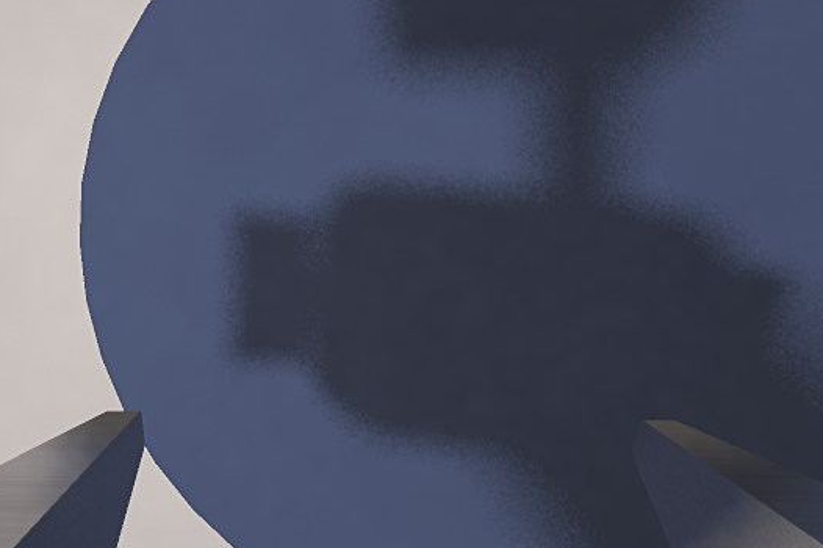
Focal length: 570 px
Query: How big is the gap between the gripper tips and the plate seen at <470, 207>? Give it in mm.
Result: 71 millimeters
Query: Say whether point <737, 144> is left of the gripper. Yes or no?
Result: no
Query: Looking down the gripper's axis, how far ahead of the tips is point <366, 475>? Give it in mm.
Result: 54 millimeters
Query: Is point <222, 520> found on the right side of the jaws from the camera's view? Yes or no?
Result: no
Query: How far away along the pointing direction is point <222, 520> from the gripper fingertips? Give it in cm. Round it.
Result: 5 centimeters
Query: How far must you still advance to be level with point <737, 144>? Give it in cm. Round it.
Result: 5 centimeters
